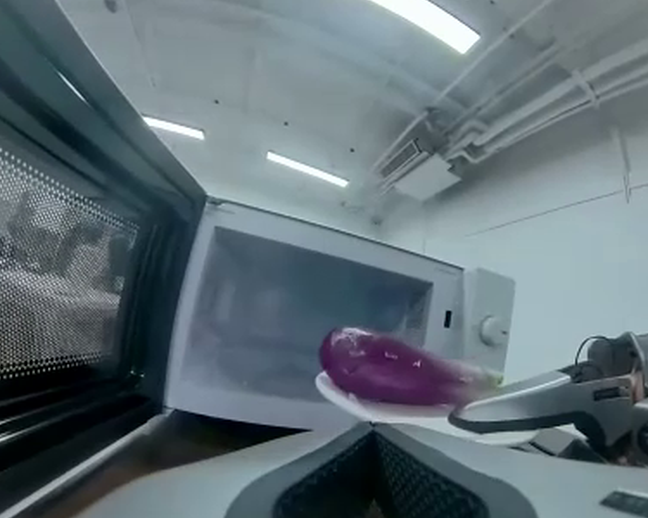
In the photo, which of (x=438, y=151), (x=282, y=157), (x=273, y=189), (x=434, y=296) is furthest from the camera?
(x=273, y=189)

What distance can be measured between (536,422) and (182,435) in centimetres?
31.6

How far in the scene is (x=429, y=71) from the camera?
2.26 metres

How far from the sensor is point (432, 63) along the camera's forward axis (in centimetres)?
215.8

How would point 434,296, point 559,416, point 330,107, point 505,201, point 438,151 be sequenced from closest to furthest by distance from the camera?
point 559,416, point 434,296, point 505,201, point 438,151, point 330,107

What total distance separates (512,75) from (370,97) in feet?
5.15

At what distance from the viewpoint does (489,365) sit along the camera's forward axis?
274 millimetres

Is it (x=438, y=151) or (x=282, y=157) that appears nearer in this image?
(x=438, y=151)

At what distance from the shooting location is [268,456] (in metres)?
0.07

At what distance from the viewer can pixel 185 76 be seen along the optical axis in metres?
3.10

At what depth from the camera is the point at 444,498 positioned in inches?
1.92

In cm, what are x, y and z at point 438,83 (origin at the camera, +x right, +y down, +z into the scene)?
(110.2, -189.3, 234.3)

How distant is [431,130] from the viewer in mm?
2677

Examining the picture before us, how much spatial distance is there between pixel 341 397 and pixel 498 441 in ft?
0.32

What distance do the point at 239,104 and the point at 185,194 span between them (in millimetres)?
4022

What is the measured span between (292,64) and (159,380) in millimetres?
3403

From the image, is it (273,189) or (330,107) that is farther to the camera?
(273,189)

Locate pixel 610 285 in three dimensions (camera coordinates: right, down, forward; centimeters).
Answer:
(184.2, 11.9, 106.9)

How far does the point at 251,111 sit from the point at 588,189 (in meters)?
4.05

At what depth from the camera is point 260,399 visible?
0.882 feet

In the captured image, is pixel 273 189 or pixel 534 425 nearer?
pixel 534 425

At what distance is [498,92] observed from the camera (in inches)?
77.16

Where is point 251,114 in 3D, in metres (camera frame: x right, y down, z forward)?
(-1.088, -2.067, 3.618)
